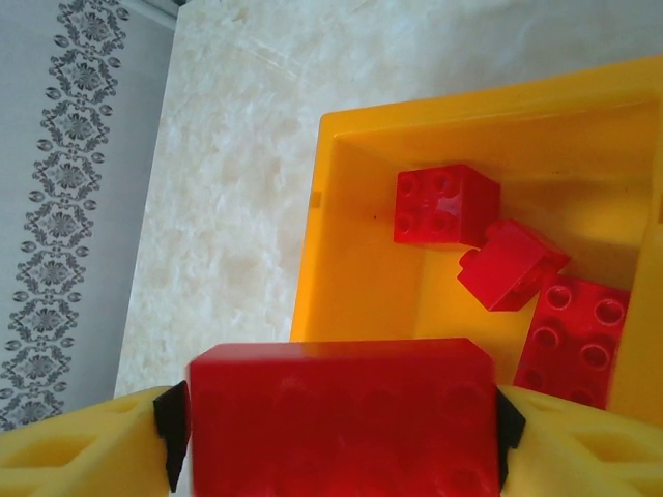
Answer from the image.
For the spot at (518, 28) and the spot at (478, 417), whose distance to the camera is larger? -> the spot at (518, 28)
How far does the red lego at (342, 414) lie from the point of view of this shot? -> 80mm
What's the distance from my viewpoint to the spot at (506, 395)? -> 84mm
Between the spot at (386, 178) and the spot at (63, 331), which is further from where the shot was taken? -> the spot at (63, 331)
